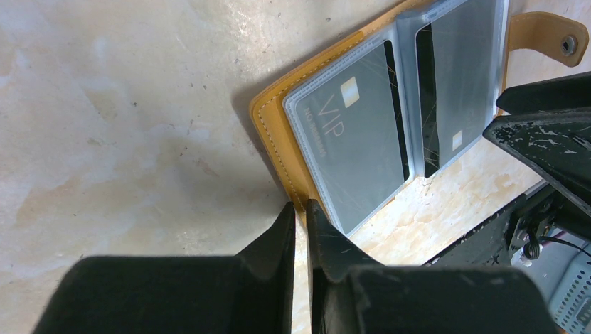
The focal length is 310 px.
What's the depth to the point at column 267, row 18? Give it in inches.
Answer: 4.2
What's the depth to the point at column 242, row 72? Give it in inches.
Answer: 4.4
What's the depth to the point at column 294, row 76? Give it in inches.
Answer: 4.6
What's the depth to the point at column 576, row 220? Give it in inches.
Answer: 13.2
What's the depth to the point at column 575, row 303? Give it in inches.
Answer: 24.0
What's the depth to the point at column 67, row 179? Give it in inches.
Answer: 3.8
